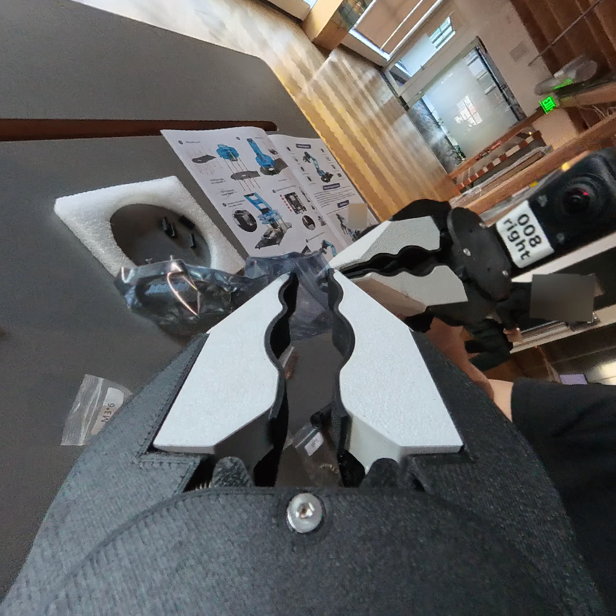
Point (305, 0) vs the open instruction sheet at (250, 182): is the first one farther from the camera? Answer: yes
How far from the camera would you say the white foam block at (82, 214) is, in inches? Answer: 9.3
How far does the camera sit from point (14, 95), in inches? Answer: 10.0
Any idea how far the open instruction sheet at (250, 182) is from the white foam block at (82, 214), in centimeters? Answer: 22.6
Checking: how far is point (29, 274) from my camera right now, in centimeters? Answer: 20.9
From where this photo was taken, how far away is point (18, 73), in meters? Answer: 0.263
